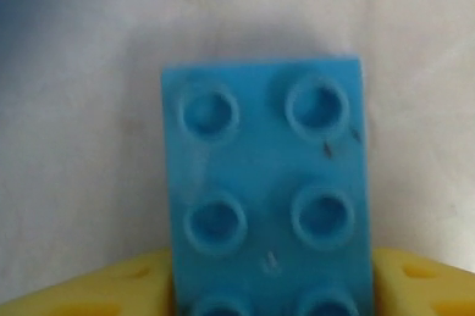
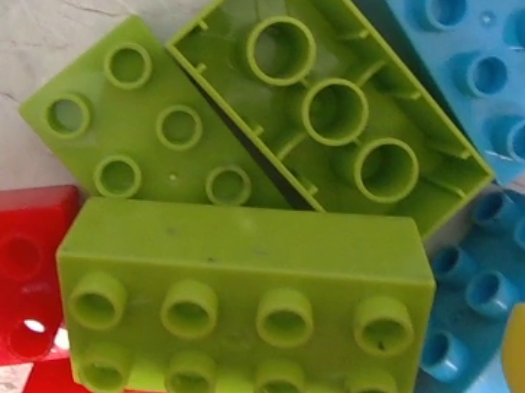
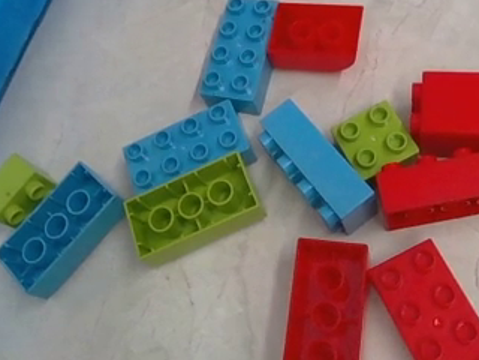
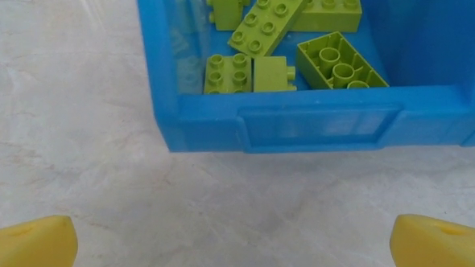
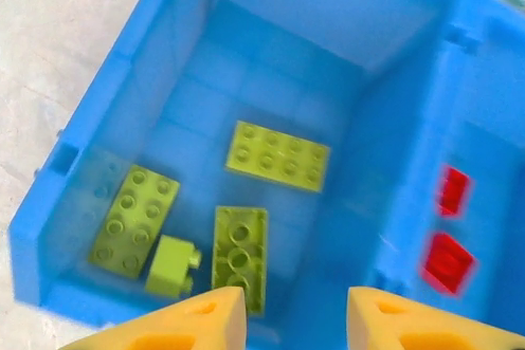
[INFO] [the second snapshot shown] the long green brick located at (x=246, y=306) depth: 4 inches
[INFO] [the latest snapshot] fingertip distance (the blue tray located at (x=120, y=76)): 5 inches
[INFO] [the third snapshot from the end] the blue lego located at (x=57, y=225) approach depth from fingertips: 7 inches
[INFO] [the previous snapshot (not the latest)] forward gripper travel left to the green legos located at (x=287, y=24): 6 inches
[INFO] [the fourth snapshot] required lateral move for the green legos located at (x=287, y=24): right
